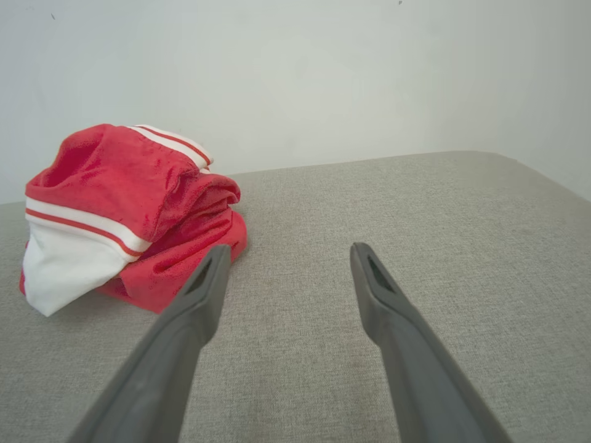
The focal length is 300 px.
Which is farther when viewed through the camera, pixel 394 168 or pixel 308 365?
pixel 394 168

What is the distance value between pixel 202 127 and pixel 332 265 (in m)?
0.478

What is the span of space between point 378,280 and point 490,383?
12.5cm

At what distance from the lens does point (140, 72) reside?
560mm

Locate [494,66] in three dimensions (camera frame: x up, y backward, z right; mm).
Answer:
(300, -580, 384)

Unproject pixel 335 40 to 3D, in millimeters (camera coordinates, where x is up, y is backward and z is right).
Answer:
(321, -551, 71)

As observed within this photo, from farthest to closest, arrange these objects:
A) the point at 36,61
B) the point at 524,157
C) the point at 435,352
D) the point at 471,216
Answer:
the point at 524,157
the point at 36,61
the point at 471,216
the point at 435,352

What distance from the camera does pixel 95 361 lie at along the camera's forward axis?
0.191 m

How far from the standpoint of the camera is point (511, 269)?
0.224 m

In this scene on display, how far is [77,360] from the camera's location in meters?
0.192

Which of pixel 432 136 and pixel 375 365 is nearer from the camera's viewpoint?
pixel 375 365

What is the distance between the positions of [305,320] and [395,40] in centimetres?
55.6

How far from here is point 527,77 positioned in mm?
591

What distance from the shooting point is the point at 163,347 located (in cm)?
7.0

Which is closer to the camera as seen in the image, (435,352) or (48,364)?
(435,352)

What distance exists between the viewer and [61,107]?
0.579m

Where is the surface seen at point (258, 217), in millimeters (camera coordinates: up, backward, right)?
(4, -318, -38)

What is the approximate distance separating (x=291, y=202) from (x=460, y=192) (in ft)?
0.619

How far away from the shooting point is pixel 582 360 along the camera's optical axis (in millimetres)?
158

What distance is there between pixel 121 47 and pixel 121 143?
458mm

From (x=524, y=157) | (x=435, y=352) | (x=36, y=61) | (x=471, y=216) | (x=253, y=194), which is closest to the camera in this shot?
(x=435, y=352)

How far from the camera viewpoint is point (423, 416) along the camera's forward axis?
0.055 m

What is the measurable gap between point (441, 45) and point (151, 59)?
52.5cm
